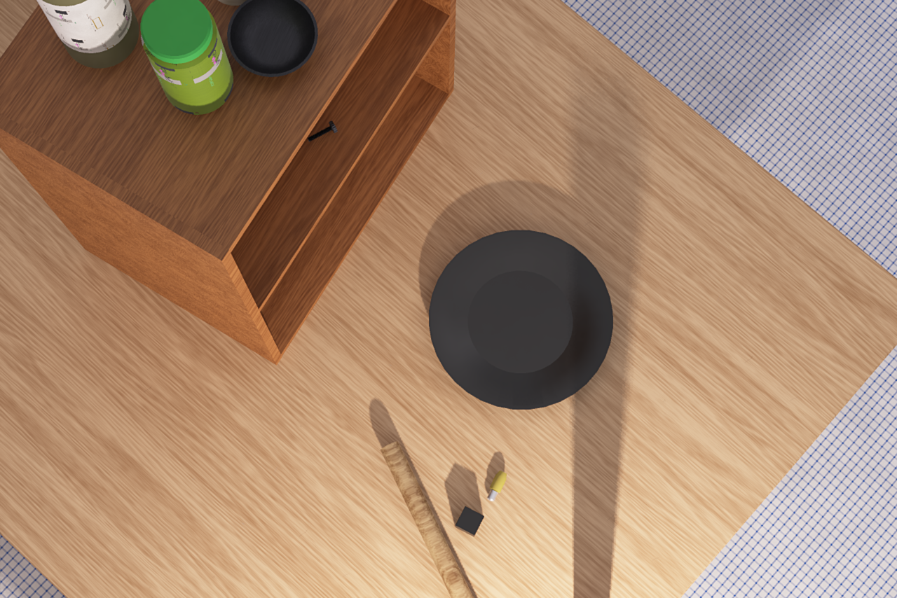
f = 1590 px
[request] What is the distance between the bolt at column 324, row 131 and the plate at column 521, row 319, measured point to point in m?
[reply] 0.40
[request] The plug at column 497, row 485 is how far from the camera in m?
[reply] 1.99
[request] Report the depth value at the plate at column 521, row 319. In m, please.
[reply] 2.05
[request] Let me know the depth of the bolt at column 324, row 131. In m, please.
[reply] 1.82
[request] Range to the jar at column 187, row 54 in m?
[reply] 1.42
